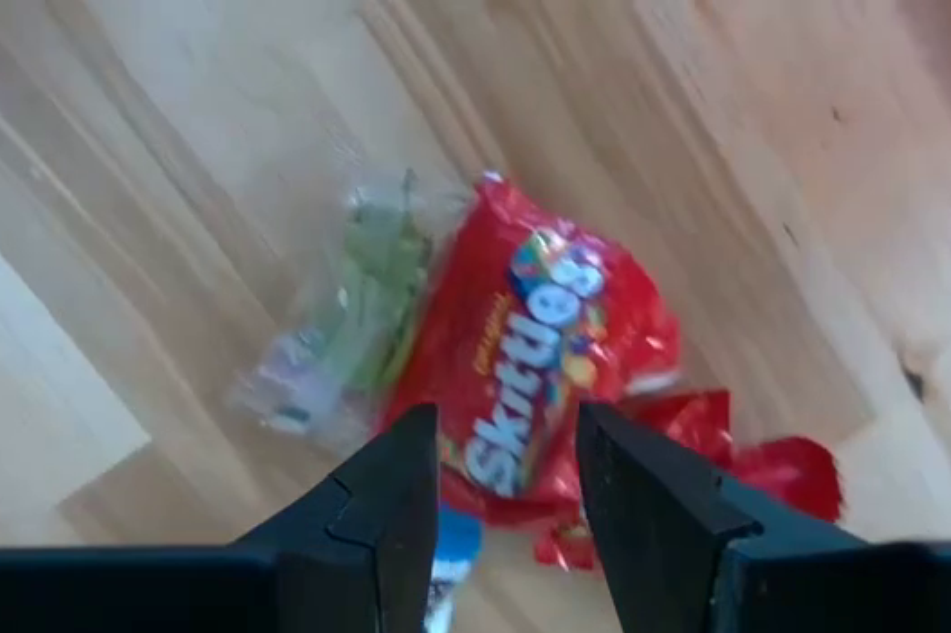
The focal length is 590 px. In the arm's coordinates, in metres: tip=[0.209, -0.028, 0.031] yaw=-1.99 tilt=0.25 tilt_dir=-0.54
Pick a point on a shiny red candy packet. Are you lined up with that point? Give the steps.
Shiny red candy packet: pixel (547, 325)
Spot straight below the gripper: (506, 396)
Offset right in the image ≈ 0.009 m
Offset up in the image ≈ 0.016 m
Image right, in the arm's axes = (cos(yaw), sin(yaw)) = (cos(-1.99), sin(-1.99)) = (-0.407, -0.913)
Image up, in the arm's axes = (-sin(yaw), cos(yaw)) = (0.913, -0.407)
Move = offset right × image right + offset up × image up = 0.009 × (-0.407, -0.913) + 0.016 × (0.913, -0.407) = (0.011, -0.015) m
Target = tip + move = (0.209, -0.028) + (0.011, -0.015) = (0.220, -0.043) m
Distance to move = √(0.011² + (-0.015)²) = 0.019 m
Lined up (within 0.02 m)? 0.019 < 0.02, so yes
